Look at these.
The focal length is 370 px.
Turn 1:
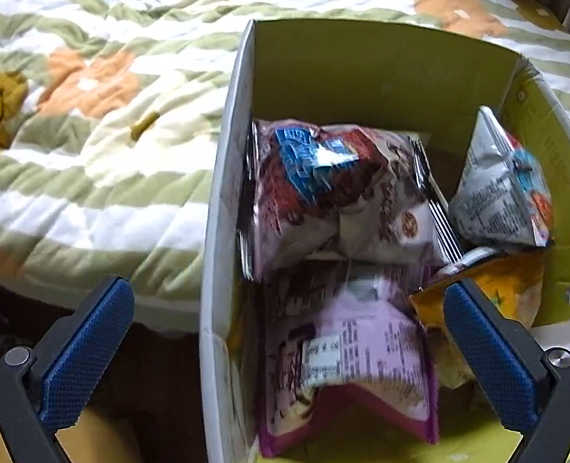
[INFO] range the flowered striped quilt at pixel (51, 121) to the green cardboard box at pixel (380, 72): 59 centimetres.
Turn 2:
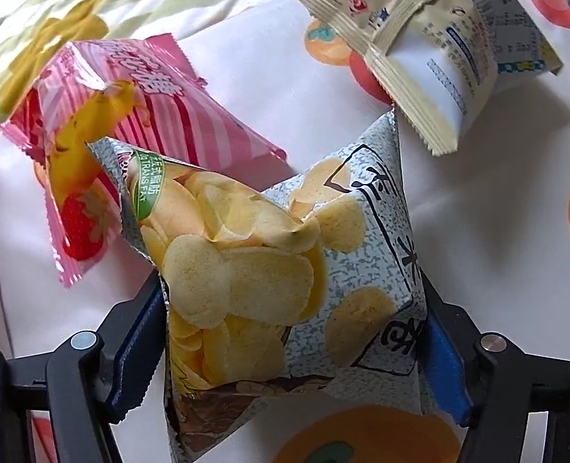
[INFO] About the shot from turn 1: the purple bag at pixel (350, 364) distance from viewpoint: 17 centimetres.
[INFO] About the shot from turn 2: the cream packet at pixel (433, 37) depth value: 12 centimetres.
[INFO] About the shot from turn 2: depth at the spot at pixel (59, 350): 7 centimetres.
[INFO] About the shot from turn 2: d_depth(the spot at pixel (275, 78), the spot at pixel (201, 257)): 11 centimetres.
